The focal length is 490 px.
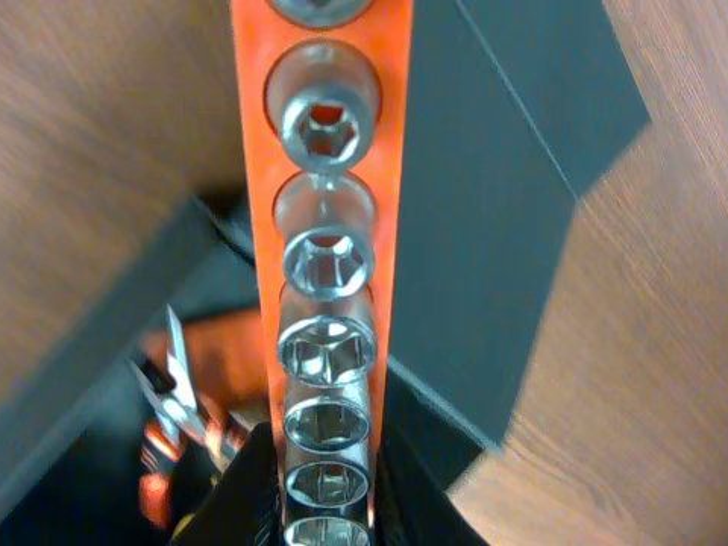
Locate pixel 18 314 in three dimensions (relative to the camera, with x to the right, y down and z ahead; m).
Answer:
(-0.163, 0.020, 0.221)

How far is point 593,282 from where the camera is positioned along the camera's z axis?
1.284 feet

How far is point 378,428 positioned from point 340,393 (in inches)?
0.47

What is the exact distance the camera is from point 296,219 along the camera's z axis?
0.063 metres

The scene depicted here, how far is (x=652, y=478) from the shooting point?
0.547 meters

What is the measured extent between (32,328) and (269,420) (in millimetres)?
134

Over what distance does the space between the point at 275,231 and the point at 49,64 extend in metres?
0.192

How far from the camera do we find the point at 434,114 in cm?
24.9

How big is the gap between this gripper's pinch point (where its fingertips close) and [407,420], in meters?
0.221

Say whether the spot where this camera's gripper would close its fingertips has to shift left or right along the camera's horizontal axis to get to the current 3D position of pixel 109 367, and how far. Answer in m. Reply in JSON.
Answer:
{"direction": "left", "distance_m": 0.082}

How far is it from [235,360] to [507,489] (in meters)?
0.295

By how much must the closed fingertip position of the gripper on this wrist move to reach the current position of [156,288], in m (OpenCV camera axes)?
(-0.072, -0.028, 0.089)

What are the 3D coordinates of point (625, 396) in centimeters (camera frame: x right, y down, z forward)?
(24.1, 11.4, 46.8)

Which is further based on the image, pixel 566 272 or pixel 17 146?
pixel 566 272

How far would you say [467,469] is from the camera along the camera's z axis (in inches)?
10.87

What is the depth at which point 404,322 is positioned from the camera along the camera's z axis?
22.4 centimetres

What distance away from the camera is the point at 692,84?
1.194 feet

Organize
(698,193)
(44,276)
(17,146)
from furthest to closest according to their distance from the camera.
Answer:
(698,193) → (44,276) → (17,146)

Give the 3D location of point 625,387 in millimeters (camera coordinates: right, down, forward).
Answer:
(237, 104, 462)

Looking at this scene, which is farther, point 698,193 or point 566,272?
point 698,193

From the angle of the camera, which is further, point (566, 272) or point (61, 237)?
point (566, 272)

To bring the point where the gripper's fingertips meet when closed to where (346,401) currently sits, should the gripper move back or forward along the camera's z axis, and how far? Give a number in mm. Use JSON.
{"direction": "back", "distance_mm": 22}

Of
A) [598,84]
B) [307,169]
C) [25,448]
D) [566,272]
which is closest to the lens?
[307,169]

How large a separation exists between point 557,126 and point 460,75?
0.308 ft

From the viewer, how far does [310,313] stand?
6.8cm

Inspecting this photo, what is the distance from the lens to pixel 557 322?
15.33 inches

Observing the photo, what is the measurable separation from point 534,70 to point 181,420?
0.284m
